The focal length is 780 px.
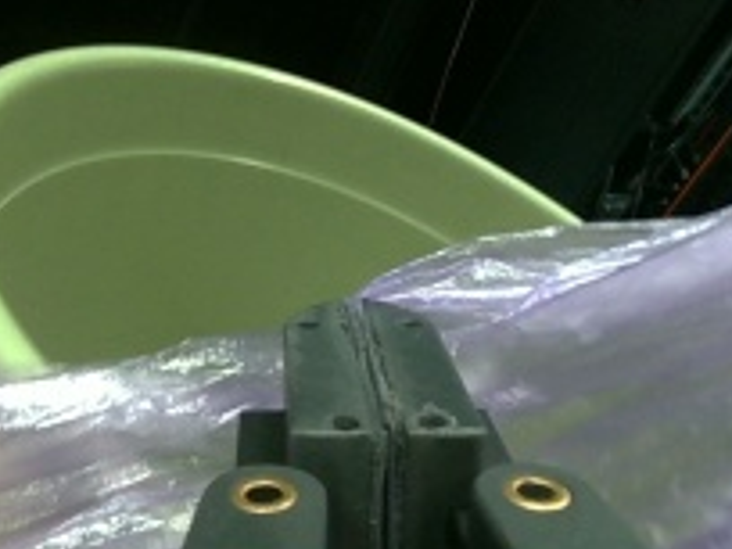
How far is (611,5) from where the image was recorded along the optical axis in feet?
4.896

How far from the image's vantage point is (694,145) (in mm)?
2026

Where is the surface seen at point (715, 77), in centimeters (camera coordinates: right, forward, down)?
(81.1, 193.7, -46.0)

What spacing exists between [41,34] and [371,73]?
622 mm

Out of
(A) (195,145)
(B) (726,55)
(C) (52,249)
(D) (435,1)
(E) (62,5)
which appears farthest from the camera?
(B) (726,55)

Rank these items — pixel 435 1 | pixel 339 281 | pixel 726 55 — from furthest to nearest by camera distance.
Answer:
pixel 726 55
pixel 435 1
pixel 339 281

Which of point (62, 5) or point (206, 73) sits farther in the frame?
point (62, 5)

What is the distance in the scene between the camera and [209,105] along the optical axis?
0.824 feet

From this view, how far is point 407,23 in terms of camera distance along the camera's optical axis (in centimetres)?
152.4

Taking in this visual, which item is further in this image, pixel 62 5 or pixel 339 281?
pixel 62 5

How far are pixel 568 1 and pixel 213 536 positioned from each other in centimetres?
161.5

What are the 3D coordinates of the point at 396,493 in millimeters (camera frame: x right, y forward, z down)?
(3, 79, 22)

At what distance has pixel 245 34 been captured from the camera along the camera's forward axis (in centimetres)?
146.6

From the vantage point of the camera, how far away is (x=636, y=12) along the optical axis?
4.823 feet

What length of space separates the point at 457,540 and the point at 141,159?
0.633 ft

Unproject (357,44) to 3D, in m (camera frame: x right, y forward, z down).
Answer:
(-0.023, 1.554, -0.449)

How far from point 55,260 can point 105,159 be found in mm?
33

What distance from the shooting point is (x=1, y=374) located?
0.109 m

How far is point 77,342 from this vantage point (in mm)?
248

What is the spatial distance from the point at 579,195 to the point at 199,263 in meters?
1.388

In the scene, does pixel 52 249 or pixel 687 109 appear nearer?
pixel 52 249

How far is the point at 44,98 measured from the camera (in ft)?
0.622

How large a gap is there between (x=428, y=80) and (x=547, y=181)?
313mm
